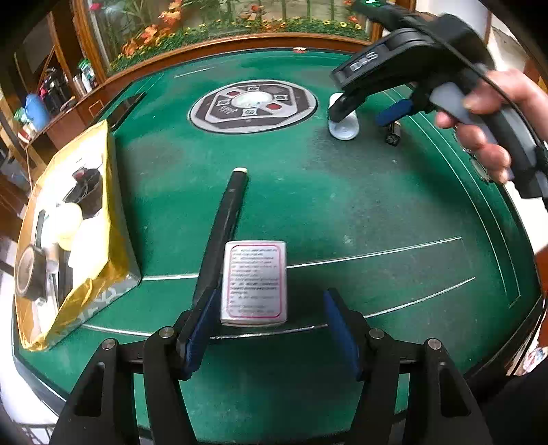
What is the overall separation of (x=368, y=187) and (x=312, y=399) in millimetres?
179

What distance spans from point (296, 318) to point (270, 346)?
0.082 feet

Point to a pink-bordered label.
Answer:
(253, 282)

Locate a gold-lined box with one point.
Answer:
(102, 219)

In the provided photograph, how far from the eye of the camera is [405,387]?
0.318 ft

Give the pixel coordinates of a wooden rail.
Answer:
(219, 45)

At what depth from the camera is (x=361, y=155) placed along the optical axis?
0.200 m

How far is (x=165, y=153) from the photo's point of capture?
0.703 feet

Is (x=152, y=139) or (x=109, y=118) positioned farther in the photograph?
(x=109, y=118)

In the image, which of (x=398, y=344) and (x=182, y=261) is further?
(x=182, y=261)

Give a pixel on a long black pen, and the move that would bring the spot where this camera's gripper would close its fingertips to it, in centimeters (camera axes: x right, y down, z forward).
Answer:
[224,224], offset (-3.4, -4.3, 2.3)

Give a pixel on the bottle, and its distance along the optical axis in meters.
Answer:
[344,126], 0.198 meters

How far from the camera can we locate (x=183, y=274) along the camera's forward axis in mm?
145

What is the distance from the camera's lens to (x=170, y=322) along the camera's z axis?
5.05 inches

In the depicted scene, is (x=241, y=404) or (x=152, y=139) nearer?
(x=241, y=404)

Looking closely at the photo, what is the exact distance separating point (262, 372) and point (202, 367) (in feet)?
0.131

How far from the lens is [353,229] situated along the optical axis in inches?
6.22

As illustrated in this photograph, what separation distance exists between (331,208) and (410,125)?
234mm

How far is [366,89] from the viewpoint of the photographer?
130mm

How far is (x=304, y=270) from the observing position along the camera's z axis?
0.473ft

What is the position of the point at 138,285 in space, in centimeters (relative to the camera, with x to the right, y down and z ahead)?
(-10.6, 3.9, 14.1)

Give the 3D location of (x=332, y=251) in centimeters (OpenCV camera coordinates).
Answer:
(4.5, 1.1, 15.0)
